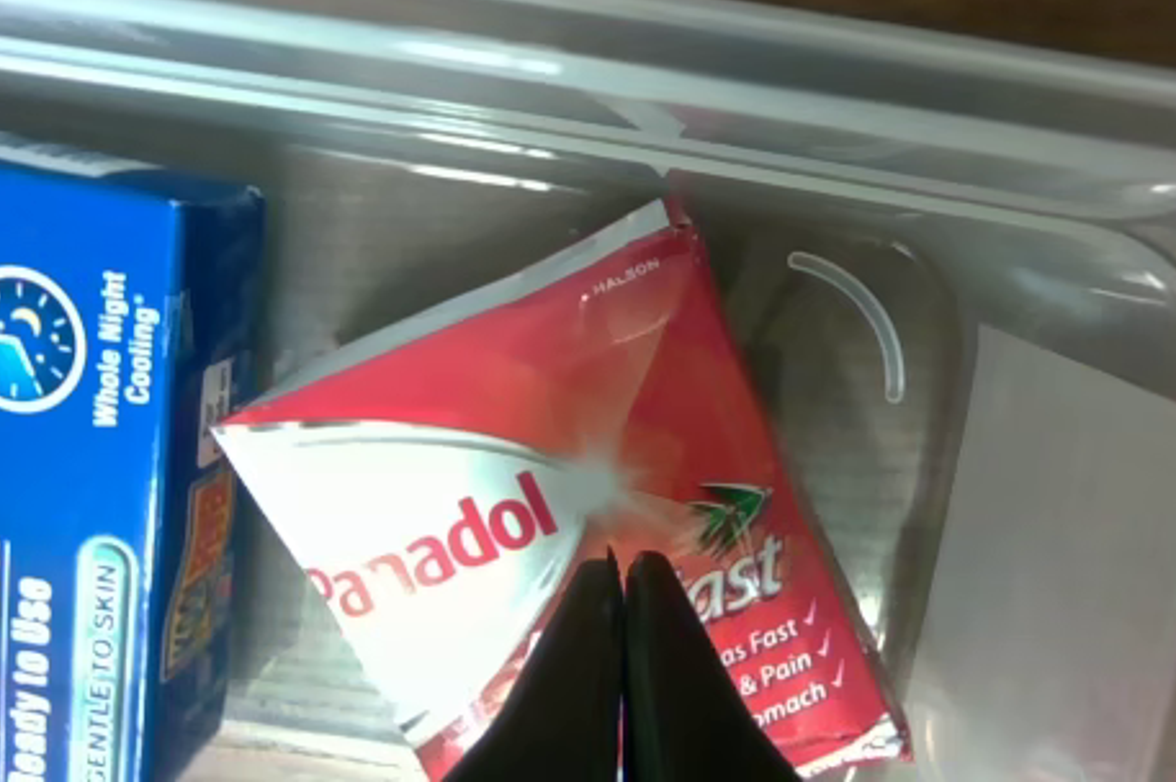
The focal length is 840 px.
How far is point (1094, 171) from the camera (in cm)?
12.7
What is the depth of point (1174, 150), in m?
0.127
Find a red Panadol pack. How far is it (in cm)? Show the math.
Location: (528, 433)
Endpoints: (360, 655), (782, 477)
Span in pixels = √((782 - 360)² + (655 - 477)²) = 458 px
Physical span ≈ 6.5 cm
Depth = focal length · physical span / span in pixels = 840 · 6.5 / 458 = 11.9 cm
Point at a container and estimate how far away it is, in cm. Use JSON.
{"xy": [1082, 266], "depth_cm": 13.3}
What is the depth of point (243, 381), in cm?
14.8
